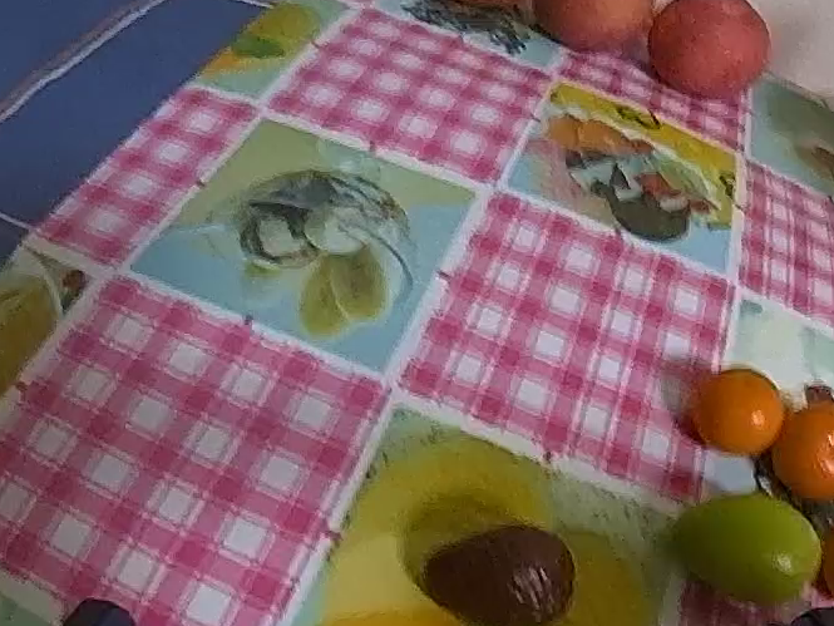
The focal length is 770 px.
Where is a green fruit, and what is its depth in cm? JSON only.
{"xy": [750, 547], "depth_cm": 23.7}
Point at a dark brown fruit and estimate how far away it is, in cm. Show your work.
Pixel: (506, 581)
Edge pixels: (432, 599), (572, 564)
Size in pixels = √((572 - 432)² + (599 - 564)²) = 144 px
Real size ≈ 4.3 cm
Depth = focal length × real size / size in pixels = 770 × 4.3 / 144 = 23.0 cm
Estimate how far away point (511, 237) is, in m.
0.337
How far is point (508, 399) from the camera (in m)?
0.288
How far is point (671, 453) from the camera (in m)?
0.289
